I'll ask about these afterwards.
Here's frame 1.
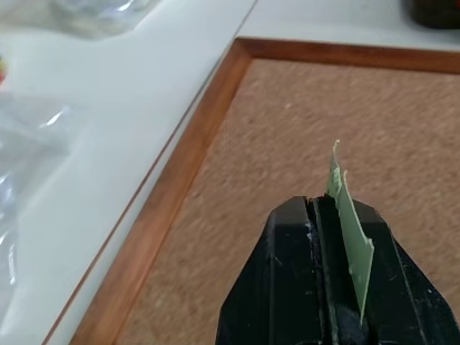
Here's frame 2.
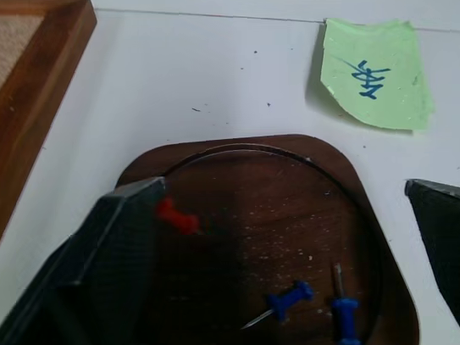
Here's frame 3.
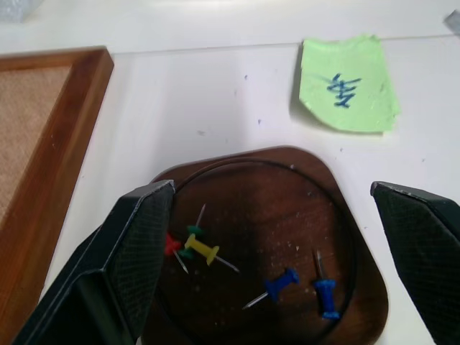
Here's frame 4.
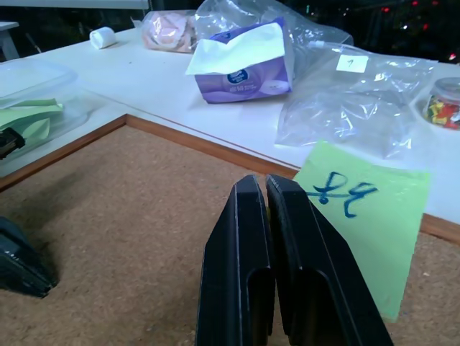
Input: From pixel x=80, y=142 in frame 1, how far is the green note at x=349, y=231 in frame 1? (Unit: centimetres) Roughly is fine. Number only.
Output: 24
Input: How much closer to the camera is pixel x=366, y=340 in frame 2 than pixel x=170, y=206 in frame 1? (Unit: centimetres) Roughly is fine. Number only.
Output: 11
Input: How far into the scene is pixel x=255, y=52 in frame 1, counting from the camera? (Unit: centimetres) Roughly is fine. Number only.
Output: 29
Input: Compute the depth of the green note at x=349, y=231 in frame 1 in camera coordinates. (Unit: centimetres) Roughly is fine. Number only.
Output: 7
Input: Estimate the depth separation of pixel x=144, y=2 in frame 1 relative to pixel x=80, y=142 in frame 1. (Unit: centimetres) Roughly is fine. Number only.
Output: 7
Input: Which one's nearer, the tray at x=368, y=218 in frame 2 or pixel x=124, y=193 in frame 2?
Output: pixel x=124, y=193 in frame 2
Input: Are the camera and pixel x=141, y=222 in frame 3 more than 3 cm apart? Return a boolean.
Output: True
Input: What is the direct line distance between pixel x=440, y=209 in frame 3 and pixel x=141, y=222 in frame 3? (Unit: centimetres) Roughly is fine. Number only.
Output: 8
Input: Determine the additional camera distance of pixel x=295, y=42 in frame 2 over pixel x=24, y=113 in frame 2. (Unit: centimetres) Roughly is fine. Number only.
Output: 8
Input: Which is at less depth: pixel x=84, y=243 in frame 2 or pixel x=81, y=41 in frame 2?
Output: pixel x=84, y=243 in frame 2
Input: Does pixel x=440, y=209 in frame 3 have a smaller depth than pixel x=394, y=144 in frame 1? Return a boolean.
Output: True
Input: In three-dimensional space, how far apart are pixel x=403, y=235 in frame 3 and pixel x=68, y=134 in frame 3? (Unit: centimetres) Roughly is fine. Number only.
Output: 19
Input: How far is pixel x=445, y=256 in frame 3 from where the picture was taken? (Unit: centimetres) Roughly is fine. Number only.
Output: 7
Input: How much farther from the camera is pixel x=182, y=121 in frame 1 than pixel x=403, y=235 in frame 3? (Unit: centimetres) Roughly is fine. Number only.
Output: 19
